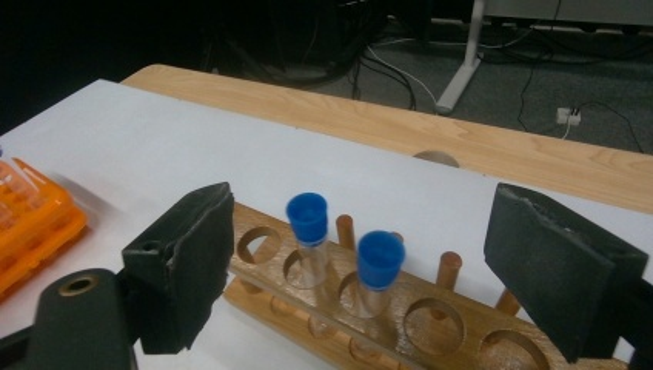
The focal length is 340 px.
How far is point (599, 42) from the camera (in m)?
1.577
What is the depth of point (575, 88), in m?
1.372
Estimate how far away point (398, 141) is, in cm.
37.3
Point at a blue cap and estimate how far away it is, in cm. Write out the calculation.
Position in the image: (382, 252)
Opposite edges: (381, 232), (381, 289)
Size in the image = 289 − 232 = 57 px
Physical size ≈ 2.0 cm
Distance = focal length × physical size / size in the image = 340 × 2.0 / 57 = 11.9 cm
